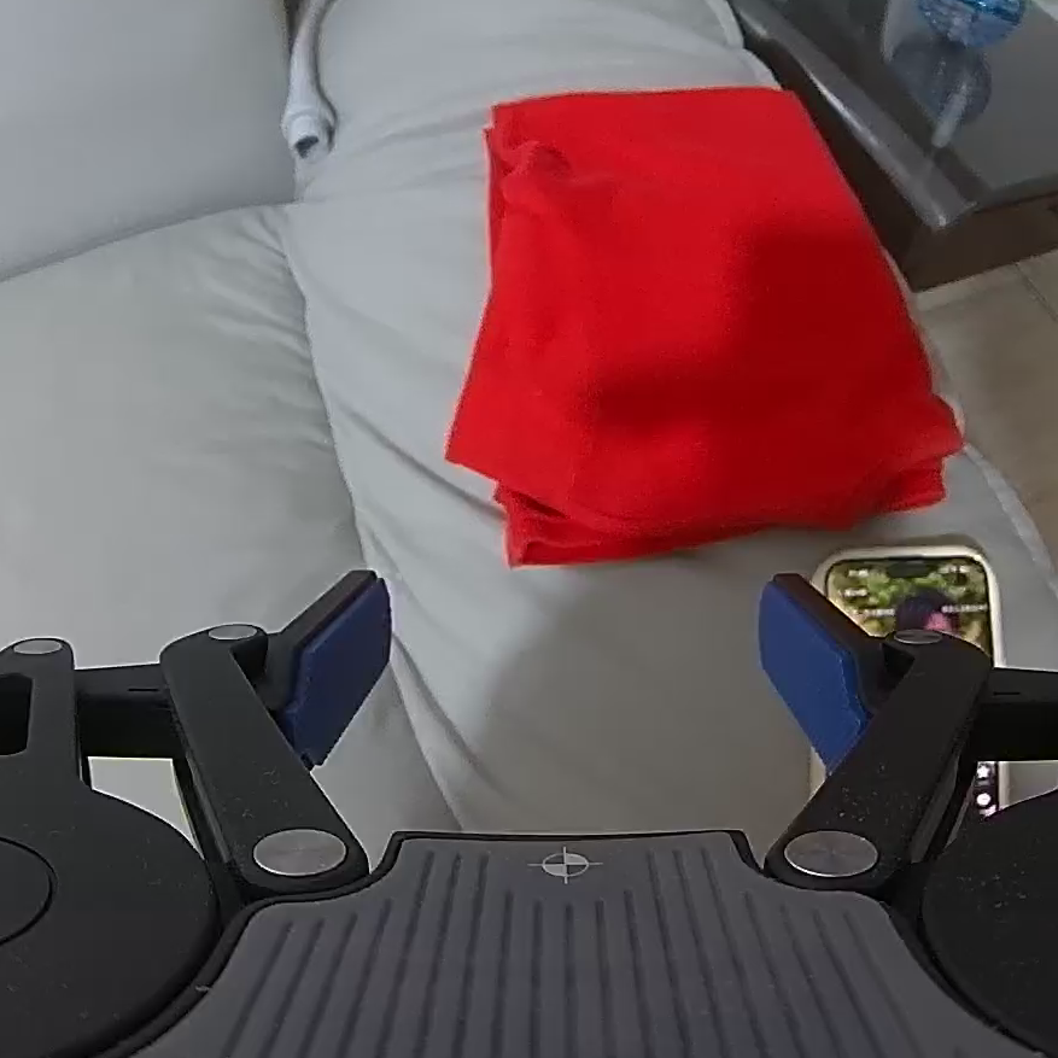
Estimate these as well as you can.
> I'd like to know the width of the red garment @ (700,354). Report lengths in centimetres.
22.7 cm
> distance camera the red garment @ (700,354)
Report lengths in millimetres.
442 mm
